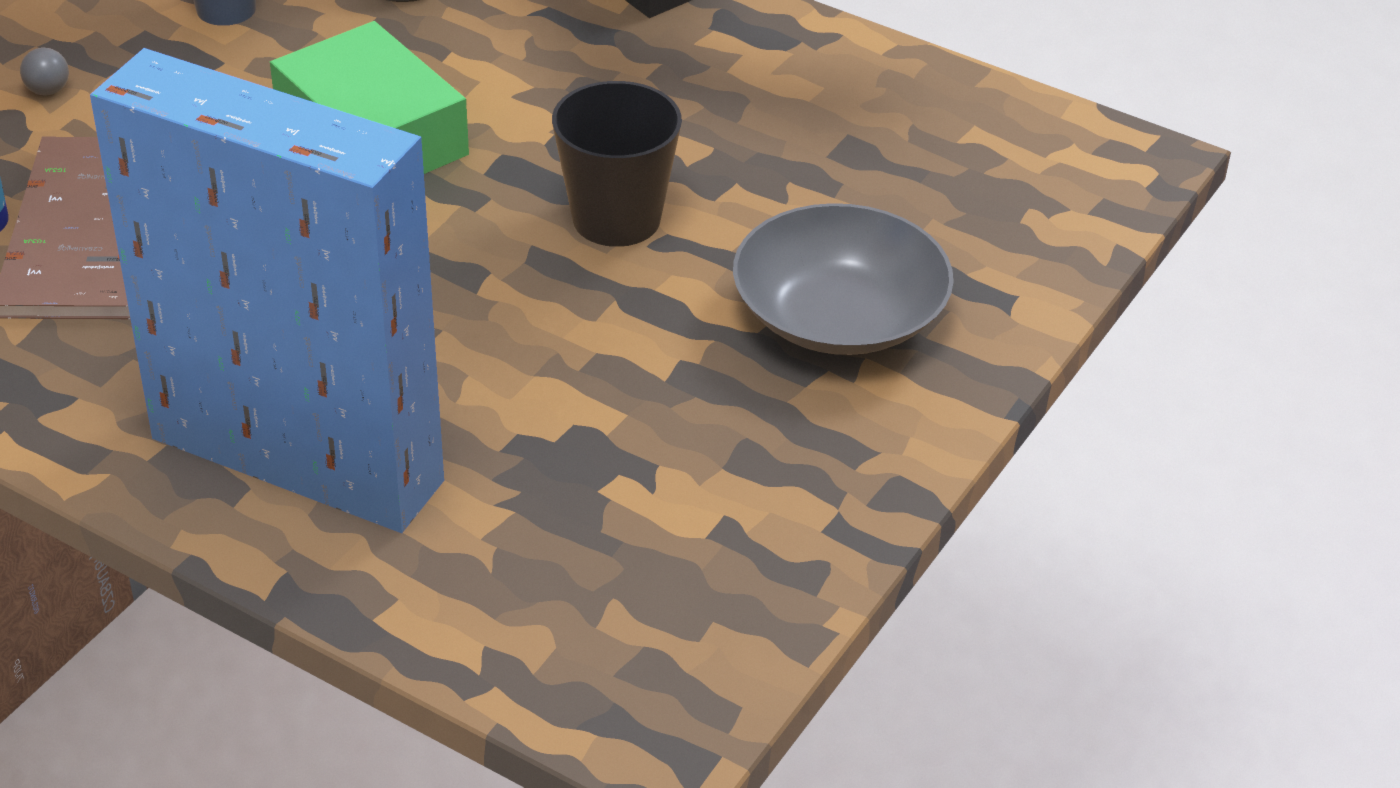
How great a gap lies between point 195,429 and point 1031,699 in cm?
125.3

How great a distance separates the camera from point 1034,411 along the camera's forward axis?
1.590m

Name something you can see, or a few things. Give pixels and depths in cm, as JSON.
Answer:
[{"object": "cup", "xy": [616, 183], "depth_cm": 164.3}, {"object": "bowl", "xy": [842, 277], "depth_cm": 166.9}]

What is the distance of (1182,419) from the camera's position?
2.849m

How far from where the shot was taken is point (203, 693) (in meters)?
2.502

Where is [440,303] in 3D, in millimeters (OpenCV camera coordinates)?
(-179, -62, 1644)

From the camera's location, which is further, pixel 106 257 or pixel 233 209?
pixel 106 257

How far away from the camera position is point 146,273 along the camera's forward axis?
4.700ft

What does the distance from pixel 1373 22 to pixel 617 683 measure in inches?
95.81

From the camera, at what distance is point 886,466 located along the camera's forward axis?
1537 millimetres

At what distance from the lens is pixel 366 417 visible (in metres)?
1.425

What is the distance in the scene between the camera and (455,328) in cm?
162.5

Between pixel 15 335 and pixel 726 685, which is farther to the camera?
pixel 15 335

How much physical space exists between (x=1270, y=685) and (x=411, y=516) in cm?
134.3

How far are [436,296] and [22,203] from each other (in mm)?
310

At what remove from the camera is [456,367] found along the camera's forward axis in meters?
1.596

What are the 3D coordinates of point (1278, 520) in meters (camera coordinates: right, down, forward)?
(0.662, 0.145, 2.729)

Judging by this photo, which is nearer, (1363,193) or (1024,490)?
(1024,490)
